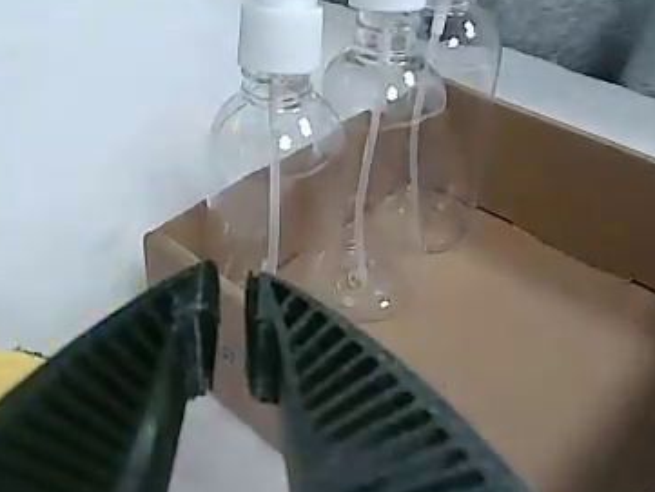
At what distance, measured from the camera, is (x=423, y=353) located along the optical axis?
0.304m

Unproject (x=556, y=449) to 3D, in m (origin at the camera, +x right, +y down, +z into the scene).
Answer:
(0.075, 0.066, 0.280)

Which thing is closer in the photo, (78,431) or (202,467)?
(78,431)

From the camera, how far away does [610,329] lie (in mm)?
322

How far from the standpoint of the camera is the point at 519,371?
30.4 centimetres

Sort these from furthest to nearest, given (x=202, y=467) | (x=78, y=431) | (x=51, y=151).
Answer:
(x=51, y=151) > (x=202, y=467) > (x=78, y=431)

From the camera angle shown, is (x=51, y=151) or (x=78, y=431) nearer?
(x=78, y=431)

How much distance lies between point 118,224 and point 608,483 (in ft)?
0.730

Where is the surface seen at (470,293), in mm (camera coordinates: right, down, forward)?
(57, 18, 331)

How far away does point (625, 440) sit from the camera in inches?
11.16

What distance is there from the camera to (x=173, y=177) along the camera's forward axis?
0.402 m

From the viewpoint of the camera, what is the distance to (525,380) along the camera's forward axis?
302 mm

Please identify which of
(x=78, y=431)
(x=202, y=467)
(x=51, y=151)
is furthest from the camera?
(x=51, y=151)

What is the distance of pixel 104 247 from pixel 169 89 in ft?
0.521

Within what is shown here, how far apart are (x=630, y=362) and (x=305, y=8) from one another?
0.596 ft

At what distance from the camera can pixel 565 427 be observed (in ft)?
0.941

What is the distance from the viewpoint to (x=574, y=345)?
0.315 metres

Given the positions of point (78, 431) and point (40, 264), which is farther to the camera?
point (40, 264)

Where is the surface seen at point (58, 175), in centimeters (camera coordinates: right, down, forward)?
(-13.2, -3.5, 39.3)

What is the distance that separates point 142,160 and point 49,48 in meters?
0.149

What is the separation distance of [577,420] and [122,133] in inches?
10.56

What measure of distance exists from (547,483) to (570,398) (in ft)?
0.125

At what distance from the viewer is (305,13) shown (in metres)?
0.220
